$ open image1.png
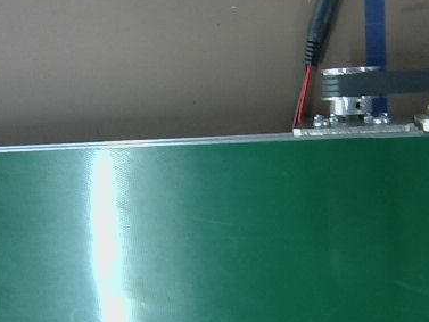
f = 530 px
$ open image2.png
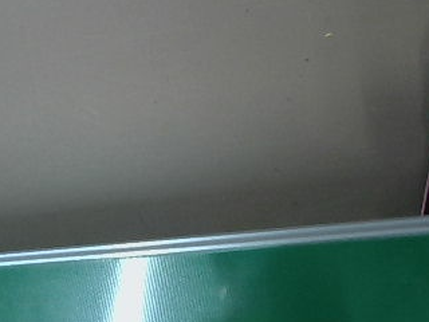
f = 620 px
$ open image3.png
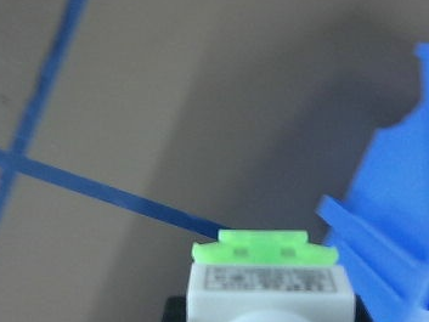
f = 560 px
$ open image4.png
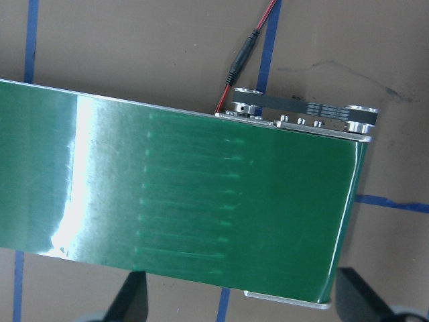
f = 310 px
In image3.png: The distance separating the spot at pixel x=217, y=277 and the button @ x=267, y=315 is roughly 0.016 meters.
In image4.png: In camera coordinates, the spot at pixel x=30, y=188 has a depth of 0.272 meters.
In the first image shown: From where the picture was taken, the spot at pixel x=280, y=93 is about 0.291 meters away.
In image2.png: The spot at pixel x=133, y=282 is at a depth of 0.199 meters.
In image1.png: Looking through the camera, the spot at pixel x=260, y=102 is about 0.294 meters away.
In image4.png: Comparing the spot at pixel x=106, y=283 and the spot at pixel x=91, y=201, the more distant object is the spot at pixel x=106, y=283.
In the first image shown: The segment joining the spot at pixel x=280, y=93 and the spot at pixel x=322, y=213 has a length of 0.089 meters.
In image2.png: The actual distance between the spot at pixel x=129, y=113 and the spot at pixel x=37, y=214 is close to 0.064 meters.
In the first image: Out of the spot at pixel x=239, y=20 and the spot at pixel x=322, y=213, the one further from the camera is the spot at pixel x=239, y=20.
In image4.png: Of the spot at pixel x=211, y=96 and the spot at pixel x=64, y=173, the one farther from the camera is the spot at pixel x=211, y=96.
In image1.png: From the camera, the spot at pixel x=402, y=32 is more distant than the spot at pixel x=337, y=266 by 0.047 meters.
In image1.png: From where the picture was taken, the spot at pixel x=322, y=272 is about 0.230 meters away.
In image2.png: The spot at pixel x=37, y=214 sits 0.280 meters from the camera.
